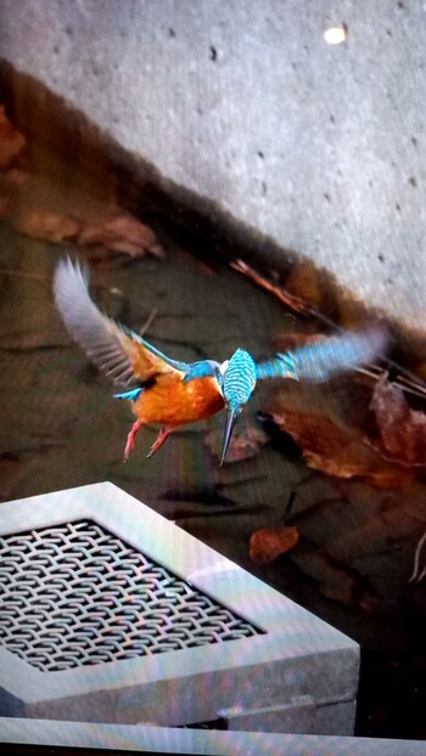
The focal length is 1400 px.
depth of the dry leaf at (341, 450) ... 94.9cm
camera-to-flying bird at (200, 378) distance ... 94.0cm
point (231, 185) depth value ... 95.2cm
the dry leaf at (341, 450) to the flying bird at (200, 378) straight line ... 10.7cm
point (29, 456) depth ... 95.4cm
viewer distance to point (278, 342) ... 94.2cm
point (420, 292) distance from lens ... 93.9cm
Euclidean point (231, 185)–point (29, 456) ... 23.0cm
